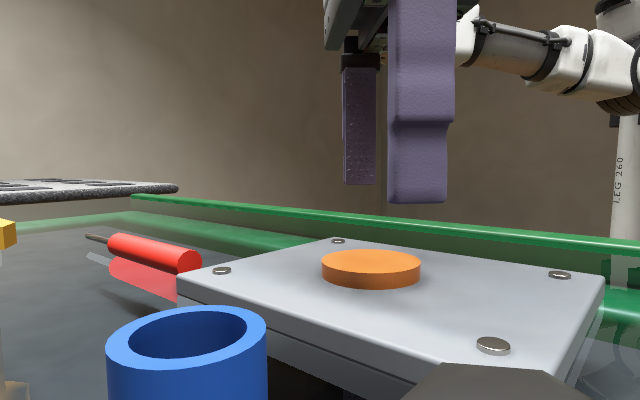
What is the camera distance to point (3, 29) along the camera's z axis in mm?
2076

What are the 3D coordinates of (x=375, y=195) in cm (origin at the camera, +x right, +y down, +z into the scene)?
(65.1, -5.3, 479.7)

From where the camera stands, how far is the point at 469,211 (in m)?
4.213

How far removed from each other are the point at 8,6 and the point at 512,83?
383.5cm

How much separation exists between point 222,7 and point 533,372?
3.421m

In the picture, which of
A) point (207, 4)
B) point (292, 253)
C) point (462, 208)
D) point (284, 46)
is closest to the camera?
point (292, 253)

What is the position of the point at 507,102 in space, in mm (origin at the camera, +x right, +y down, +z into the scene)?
(1786, -928, 3893)

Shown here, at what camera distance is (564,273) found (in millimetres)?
209

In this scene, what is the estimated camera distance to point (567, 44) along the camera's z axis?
53.3 centimetres

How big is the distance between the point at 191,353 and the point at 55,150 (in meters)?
2.612

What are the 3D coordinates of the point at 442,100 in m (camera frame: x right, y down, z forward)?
(0.042, -0.034, 0.141)

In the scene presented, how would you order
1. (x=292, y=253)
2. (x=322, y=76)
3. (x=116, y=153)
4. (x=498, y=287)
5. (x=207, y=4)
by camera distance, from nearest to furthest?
(x=498, y=287) < (x=292, y=253) < (x=116, y=153) < (x=207, y=4) < (x=322, y=76)

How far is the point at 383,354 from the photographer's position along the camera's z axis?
5.41 inches

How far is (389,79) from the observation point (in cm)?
14.7

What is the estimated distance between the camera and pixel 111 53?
2.477 meters

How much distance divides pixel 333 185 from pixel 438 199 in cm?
404.2

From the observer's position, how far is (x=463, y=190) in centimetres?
423.7

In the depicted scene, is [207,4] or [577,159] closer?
[207,4]

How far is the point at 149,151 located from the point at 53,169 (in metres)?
0.570

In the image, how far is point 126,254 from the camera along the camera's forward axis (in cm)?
29.3

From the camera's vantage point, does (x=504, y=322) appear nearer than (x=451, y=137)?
Yes

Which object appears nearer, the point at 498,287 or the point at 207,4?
the point at 498,287

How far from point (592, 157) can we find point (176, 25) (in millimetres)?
3477
